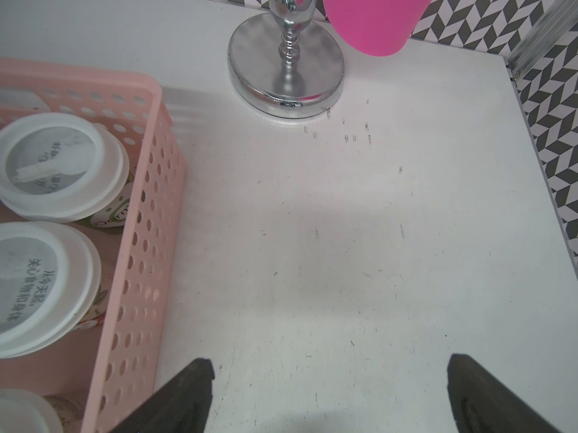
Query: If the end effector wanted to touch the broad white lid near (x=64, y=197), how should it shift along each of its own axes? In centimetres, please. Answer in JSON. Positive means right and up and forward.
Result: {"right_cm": -16.2, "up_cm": 3.5, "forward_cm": 8.0}
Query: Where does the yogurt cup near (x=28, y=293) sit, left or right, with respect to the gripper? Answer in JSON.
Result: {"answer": "left"}
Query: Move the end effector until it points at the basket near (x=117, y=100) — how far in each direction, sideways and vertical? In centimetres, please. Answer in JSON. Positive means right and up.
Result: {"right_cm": -15.6, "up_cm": 8.6}
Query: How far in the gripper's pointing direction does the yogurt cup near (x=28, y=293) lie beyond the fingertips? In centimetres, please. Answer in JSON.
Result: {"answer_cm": 4.7}
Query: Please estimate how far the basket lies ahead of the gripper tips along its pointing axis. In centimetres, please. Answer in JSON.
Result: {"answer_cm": 14.3}
